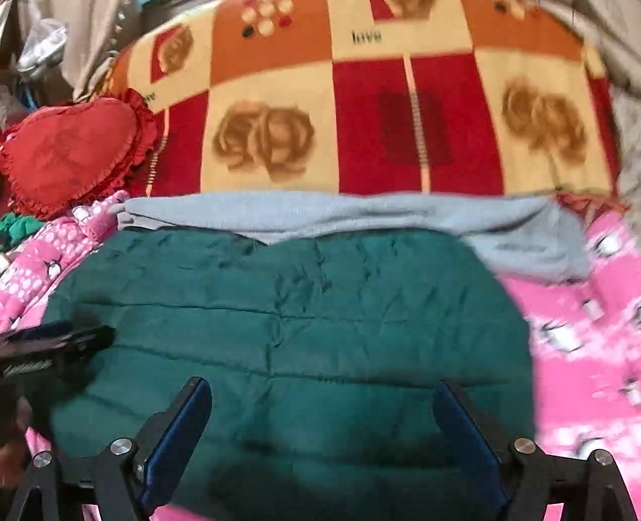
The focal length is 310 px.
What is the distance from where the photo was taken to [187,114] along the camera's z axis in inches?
23.31

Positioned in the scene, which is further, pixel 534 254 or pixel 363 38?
pixel 363 38

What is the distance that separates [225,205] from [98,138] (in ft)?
1.37

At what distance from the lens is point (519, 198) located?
1.323 feet

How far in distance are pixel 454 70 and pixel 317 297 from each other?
1.634 feet

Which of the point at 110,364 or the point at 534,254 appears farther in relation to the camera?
the point at 534,254

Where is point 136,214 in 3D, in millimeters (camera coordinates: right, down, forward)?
(-348, -96, 516)

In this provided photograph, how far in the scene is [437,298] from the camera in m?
0.21

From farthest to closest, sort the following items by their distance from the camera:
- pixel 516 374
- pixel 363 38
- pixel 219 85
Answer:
pixel 219 85, pixel 363 38, pixel 516 374

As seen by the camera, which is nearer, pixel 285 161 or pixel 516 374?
pixel 516 374

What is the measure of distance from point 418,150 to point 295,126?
0.715ft

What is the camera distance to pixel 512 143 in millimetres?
436

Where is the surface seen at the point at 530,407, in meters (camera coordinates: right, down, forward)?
(0.124, 0.081, 0.137)

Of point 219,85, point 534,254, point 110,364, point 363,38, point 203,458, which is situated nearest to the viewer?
point 203,458

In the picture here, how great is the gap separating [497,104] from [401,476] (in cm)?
56.6

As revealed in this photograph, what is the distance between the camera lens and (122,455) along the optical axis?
5.8cm

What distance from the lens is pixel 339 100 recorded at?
504 millimetres

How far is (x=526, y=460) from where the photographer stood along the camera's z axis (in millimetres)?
55

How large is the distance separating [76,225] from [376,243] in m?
0.64

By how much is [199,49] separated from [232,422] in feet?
2.42

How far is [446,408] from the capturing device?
0.09 metres

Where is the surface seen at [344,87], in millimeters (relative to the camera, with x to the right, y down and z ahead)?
(44, -313, 499)

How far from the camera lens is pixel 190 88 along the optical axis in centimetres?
57.8
